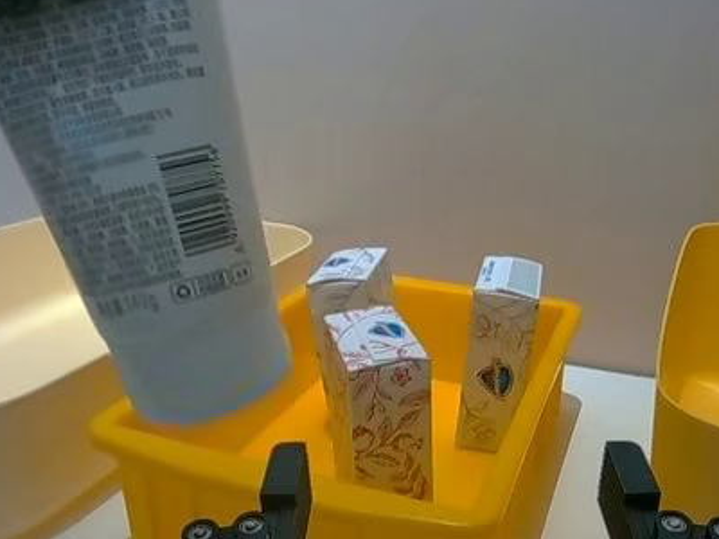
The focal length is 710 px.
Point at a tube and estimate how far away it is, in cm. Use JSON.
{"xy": [108, 90], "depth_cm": 16.5}
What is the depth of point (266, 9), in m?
0.523
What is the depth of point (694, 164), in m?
0.458
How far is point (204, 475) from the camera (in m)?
0.272
